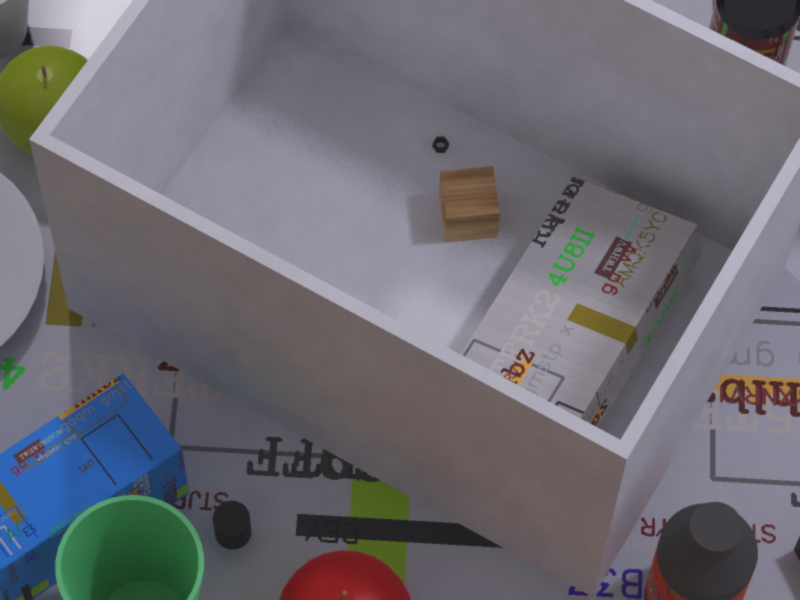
Would you say the spot at (454, 546) lies more than 3 feet from where the camera is? yes
I need the actual distance from the box at pixel (586, 299) to the block at pixel (469, 204), not the on-screen one. Answer in a sentence. Measured point to point, the box at pixel (586, 299) and the block at pixel (469, 204) are 0.3 feet apart.
Depth estimate for the block at pixel (469, 204), please. Answer in a sentence. From where the picture was taken, the block at pixel (469, 204) is about 5.4 feet away.
Compute the norm of the vector from the spot at (342, 174) to the spot at (663, 218). Answer in a sentence. The vector from the spot at (342, 174) to the spot at (663, 218) has a length of 0.7 feet.
How far is the cylinder at pixel (232, 525) from me, looking through this camera? Answer in a sentence. The cylinder at pixel (232, 525) has a depth from the camera of 5.1 feet.
How far would I have to move to get from the bottle at pixel (703, 555) to the cylinder at pixel (232, 525) in a straight line? Answer in a sentence. The Euclidean distance from the bottle at pixel (703, 555) to the cylinder at pixel (232, 525) measures 0.9 feet.
Checking: how far is the spot at (465, 560) from my camera right now? Answer in a sentence. The camera is separated from the spot at (465, 560) by 5.2 feet.
